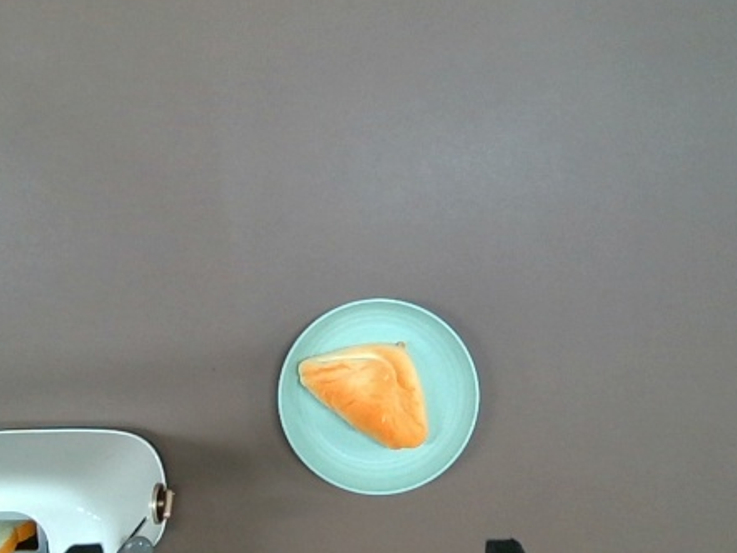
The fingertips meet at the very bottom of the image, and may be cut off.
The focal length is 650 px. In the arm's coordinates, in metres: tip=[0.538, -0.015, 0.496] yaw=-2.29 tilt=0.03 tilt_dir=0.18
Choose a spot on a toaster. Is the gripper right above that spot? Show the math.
Toaster: at (89, 485)
Where the gripper would land: (346, 315)
Gap right in the image ≈ -0.215 m
Gap up in the image ≈ -0.125 m
Image right, in the arm's axes = (cos(yaw), sin(yaw)) = (cos(-2.29), sin(-2.29)) = (-0.659, -0.752)
Image up, in the arm's axes = (-sin(yaw), cos(yaw)) = (0.752, -0.659)
Move = gap right · image right + gap up · image up = -0.215 · (-0.659, -0.752) + (-0.125) · (0.752, -0.659) = (0.048, 0.244) m
New position = tip + move = (0.538, -0.015) + (0.048, 0.244) = (0.586, 0.229) m
Distance to move = √(0.048² + 0.244²) = 0.249 m
Lined up (within 0.02 m)? 0.249 ≥ 0.02, so no
